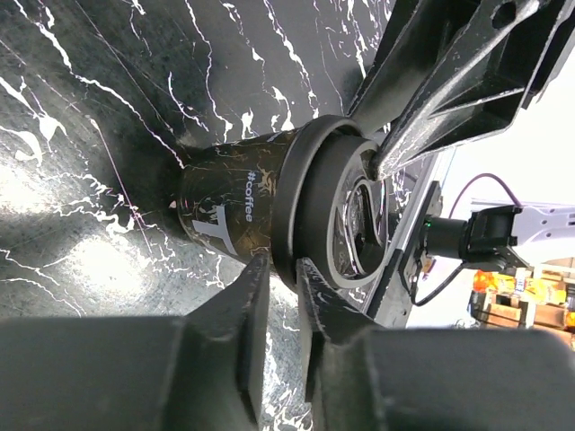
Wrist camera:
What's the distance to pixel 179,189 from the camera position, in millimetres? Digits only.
207
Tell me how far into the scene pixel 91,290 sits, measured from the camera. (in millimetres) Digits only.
176
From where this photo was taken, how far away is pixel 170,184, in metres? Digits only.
0.21
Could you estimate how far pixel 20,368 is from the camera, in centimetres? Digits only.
3
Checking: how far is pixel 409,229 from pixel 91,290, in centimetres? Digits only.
46
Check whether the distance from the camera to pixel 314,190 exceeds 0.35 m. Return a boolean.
false
